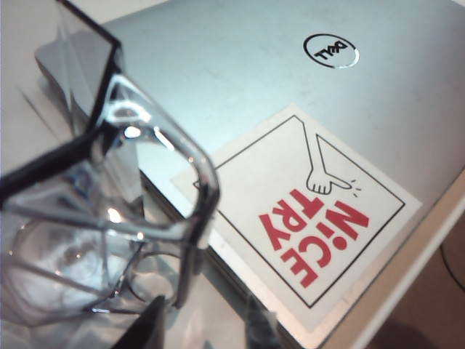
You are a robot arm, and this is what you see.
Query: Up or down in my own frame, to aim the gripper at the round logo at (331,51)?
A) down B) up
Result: B
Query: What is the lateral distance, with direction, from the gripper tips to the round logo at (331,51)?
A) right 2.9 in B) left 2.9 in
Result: A
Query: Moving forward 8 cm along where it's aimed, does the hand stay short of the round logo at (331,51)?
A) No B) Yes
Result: B
